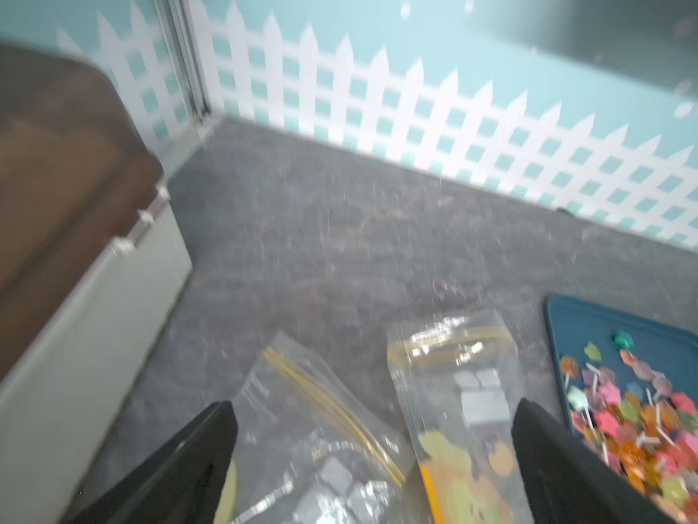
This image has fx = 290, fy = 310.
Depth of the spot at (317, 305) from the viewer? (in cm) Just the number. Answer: 36.4
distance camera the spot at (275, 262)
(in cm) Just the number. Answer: 39.1
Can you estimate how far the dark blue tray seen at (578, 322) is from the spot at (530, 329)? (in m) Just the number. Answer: 0.083
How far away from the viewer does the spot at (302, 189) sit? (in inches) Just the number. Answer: 18.7
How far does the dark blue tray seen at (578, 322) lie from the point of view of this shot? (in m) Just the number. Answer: 0.400
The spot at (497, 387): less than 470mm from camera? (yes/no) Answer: yes
